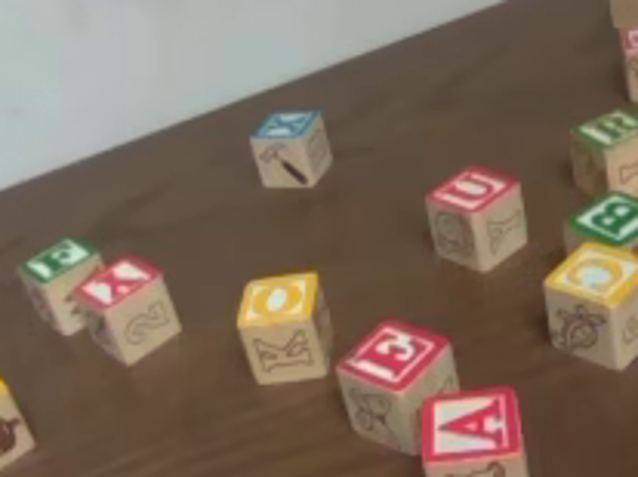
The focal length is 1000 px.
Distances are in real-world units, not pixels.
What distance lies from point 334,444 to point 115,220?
0.23 meters

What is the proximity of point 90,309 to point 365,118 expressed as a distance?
0.721 feet

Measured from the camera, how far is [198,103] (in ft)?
2.09

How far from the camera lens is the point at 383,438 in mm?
351

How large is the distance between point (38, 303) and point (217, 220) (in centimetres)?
10.1

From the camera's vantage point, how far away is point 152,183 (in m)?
0.57

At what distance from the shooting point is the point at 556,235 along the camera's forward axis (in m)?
0.44

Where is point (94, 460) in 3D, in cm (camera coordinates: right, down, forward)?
(-8.5, 8.4, 38.4)

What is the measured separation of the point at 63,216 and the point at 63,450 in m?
0.20

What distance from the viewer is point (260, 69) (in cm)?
64.4

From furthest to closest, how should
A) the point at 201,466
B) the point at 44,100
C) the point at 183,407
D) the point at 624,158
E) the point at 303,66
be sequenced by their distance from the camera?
the point at 303,66, the point at 44,100, the point at 624,158, the point at 183,407, the point at 201,466

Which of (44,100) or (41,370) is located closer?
(41,370)

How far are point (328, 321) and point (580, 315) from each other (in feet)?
0.34

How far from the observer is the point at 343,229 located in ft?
1.57

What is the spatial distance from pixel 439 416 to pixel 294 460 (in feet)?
0.22

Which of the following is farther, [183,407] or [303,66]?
[303,66]

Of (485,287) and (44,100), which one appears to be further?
(44,100)

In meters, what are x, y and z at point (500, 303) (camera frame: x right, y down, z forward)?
(0.073, 0.026, 0.405)

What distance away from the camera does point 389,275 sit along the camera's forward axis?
0.44m

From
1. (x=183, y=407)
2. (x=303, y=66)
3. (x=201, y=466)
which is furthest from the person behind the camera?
(x=303, y=66)

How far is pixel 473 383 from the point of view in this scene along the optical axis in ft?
1.21

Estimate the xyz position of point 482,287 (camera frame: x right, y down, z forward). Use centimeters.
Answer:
(6.8, 2.0, 41.6)

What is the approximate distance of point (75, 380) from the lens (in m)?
0.43
